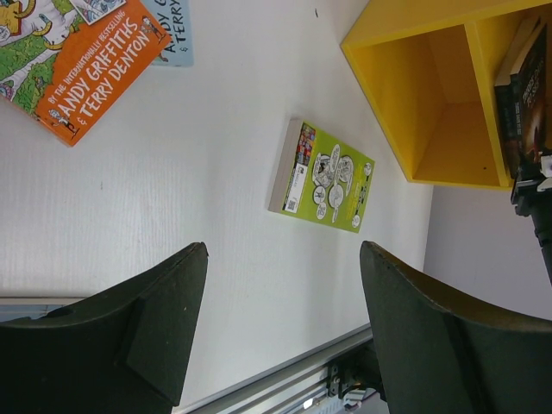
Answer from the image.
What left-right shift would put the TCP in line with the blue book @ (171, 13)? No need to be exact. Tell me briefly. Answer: Should be 4 inches to the left.
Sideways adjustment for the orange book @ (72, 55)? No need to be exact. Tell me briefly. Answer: Close to 6 inches to the left.
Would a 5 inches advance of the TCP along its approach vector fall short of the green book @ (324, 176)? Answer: yes
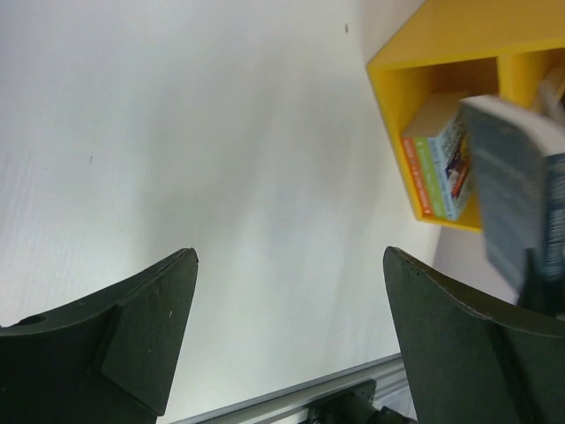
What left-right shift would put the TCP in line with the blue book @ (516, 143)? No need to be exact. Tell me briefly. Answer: Should be 7 inches to the right.
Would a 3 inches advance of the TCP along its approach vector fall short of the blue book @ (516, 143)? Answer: yes
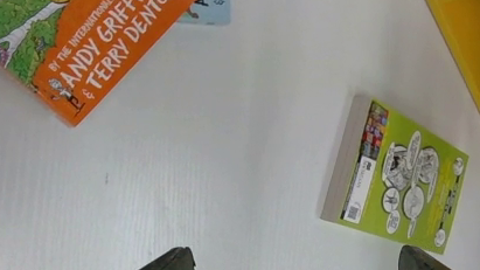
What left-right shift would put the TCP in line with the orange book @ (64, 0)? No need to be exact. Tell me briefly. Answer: Should be 5 inches to the left.
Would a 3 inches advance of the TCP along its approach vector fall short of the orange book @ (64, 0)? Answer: yes
